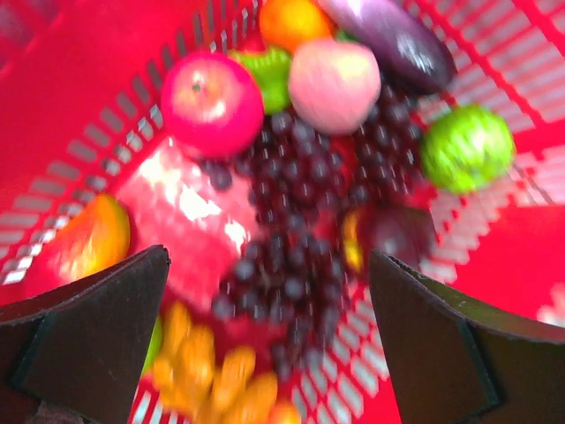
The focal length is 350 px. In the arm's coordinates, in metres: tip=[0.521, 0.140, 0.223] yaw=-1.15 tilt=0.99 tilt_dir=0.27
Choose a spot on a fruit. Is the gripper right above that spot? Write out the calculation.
Fruit: pixel (468, 147)
Where the gripper would land: (232, 249)
Offset right in the picture: about 0.174 m
Offset up in the picture: about 0.083 m
Picture right, in the arm's axes = (cos(yaw), sin(yaw)) = (cos(-1.15), sin(-1.15)) = (0.408, -0.913)
Picture up, in the arm's axes = (-sin(yaw), cos(yaw)) = (0.913, 0.408)
Move = offset right * picture right + offset up * picture up = 0.174 * (0.408, -0.913) + 0.083 * (0.913, 0.408) = (0.147, -0.125) m
Target = tip + move = (0.521, 0.140) + (0.147, -0.125) = (0.668, 0.015) m
Length of the move = sqrt(0.147^2 + (-0.125)^2) = 0.193 m
Lined up (within 0.02 m)? 0.193 >= 0.02, so no
